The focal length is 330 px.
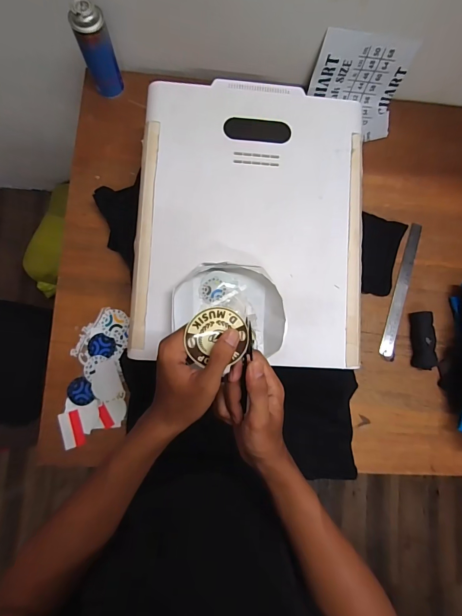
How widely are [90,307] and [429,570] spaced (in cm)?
188.0

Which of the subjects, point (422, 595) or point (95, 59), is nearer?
point (95, 59)

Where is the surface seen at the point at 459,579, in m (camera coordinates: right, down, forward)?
(1.038, 1.236, 1.481)

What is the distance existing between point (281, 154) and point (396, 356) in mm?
510

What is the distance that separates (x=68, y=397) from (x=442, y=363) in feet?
2.723

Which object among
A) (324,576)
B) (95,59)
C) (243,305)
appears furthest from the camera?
(95,59)

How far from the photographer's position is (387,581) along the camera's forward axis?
58.12 inches

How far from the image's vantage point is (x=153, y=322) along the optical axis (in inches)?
21.66

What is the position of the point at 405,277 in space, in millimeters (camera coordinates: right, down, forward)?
(409, -73, 765)

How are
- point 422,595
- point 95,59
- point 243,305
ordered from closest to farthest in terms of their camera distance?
point 243,305 → point 95,59 → point 422,595

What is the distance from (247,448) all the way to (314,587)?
171 millimetres

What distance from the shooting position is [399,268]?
0.767 m

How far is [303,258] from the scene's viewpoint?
576mm

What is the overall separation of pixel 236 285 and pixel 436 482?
1566 millimetres

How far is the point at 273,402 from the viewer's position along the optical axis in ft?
1.176

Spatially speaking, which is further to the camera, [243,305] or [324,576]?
[243,305]

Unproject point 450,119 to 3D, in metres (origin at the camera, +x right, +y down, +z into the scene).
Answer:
(0.546, -0.470, 0.810)

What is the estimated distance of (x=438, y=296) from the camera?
766 mm

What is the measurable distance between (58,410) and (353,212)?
703 mm

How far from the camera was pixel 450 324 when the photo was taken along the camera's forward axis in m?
0.755

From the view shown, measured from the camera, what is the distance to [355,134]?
60.8 cm

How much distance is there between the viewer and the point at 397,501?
1485mm
